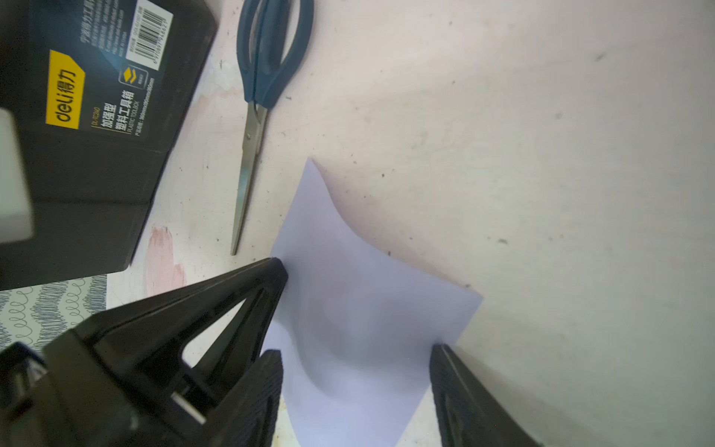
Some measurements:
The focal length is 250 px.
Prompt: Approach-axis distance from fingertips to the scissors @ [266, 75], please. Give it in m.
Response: 0.108

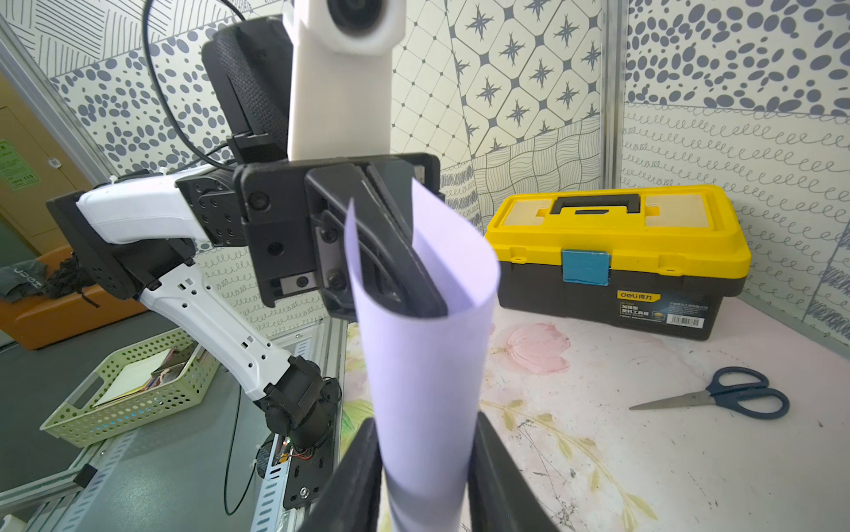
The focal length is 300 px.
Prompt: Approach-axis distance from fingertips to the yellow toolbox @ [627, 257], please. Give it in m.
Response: 0.325

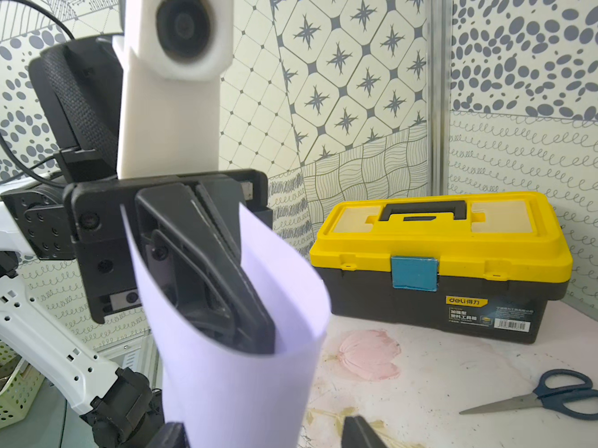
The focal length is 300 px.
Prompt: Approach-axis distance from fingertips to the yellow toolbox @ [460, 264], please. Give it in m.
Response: 0.329

